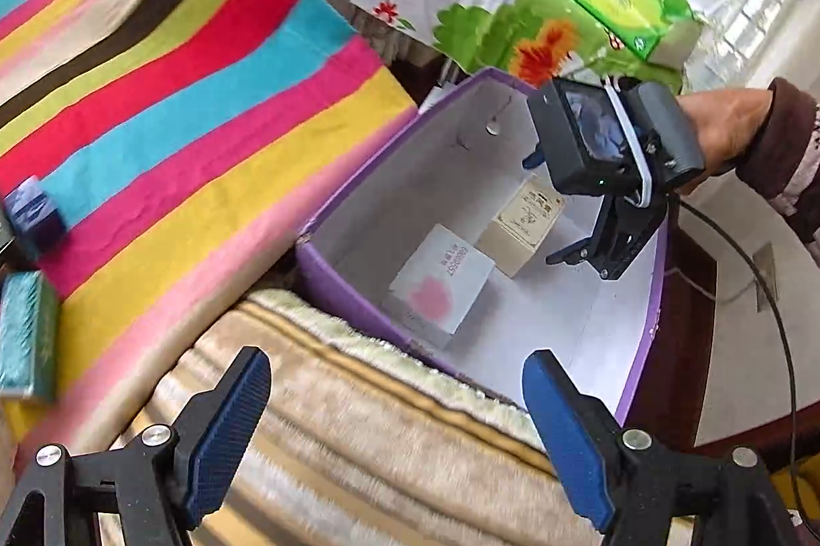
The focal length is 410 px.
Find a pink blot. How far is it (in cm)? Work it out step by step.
Pixel: (429, 297)
Endpoints: (417, 285), (447, 314)
Apparent size = √((447 − 417)² + (314 − 285)²) = 42 px
True size ≈ 3.4 cm
Distance from the camera = focal length × true size ÷ apparent size = 410 × 3.4 ÷ 42 = 33.2 cm
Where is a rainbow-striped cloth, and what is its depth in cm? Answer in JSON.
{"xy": [131, 52], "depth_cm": 31.8}
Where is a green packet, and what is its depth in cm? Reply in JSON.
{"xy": [637, 4], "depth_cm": 32.7}
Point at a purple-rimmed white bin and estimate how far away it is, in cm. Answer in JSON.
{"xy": [444, 170], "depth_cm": 43.6}
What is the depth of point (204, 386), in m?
0.15
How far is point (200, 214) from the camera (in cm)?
24.5
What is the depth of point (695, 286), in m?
1.18
